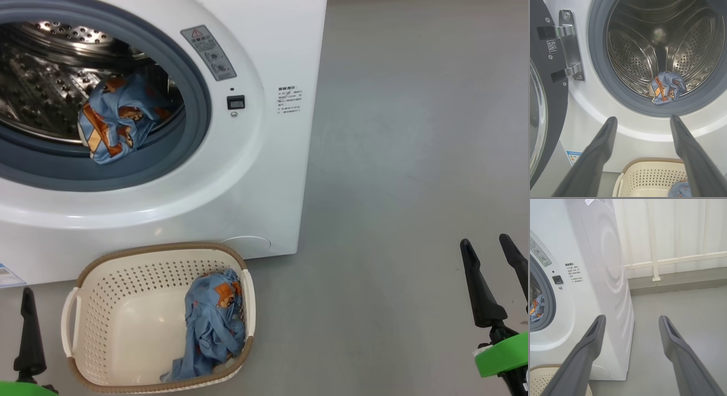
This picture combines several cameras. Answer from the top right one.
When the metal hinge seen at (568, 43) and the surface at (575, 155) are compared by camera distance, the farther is the surface at (575, 155).
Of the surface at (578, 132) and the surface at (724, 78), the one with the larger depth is the surface at (578, 132).
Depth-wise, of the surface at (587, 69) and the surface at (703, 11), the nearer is the surface at (587, 69).
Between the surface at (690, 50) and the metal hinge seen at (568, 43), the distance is 52 cm.
